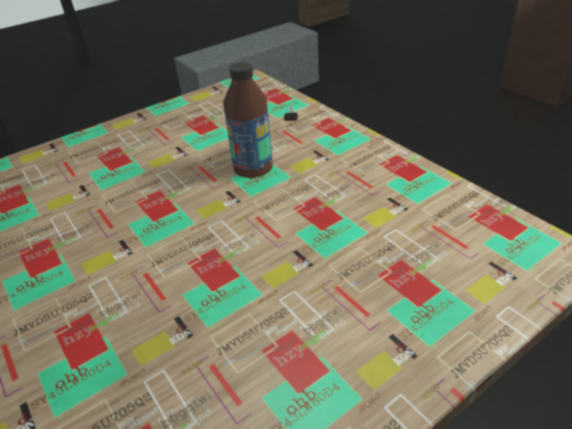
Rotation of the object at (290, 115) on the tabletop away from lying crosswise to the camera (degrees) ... 87 deg
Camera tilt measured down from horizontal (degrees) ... 39 deg
